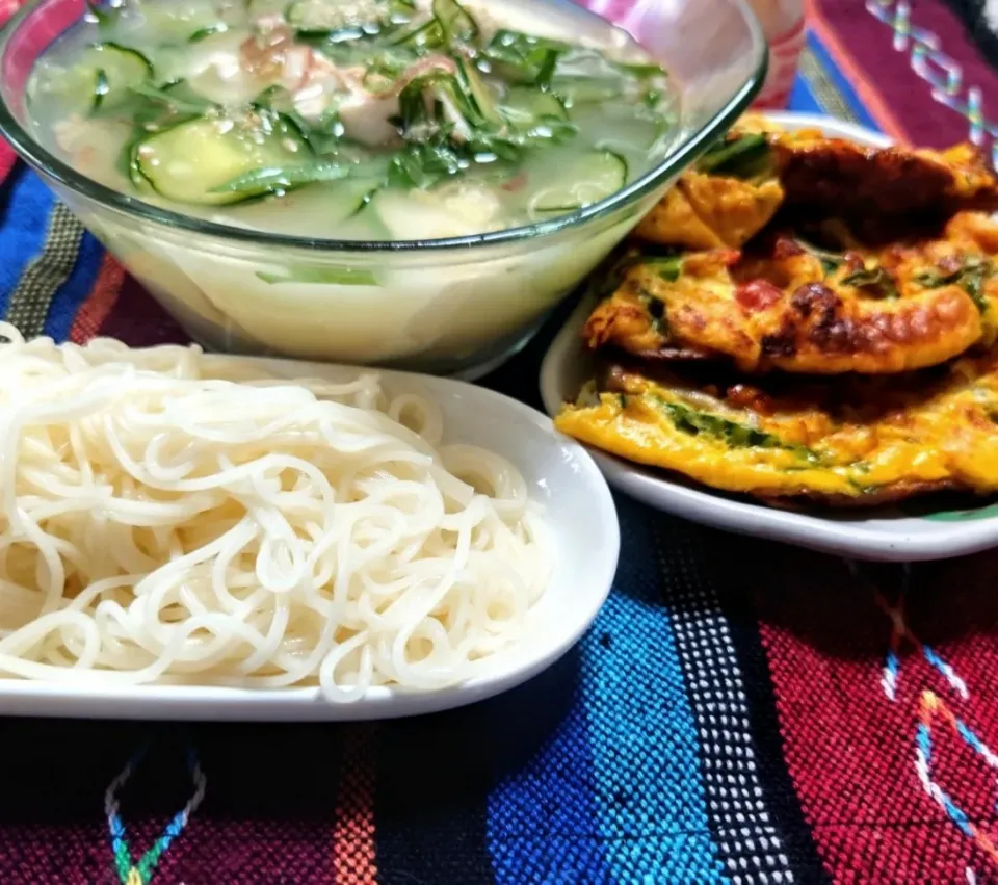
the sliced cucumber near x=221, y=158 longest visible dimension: 0.050 m
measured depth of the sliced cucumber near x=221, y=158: 0.422 m
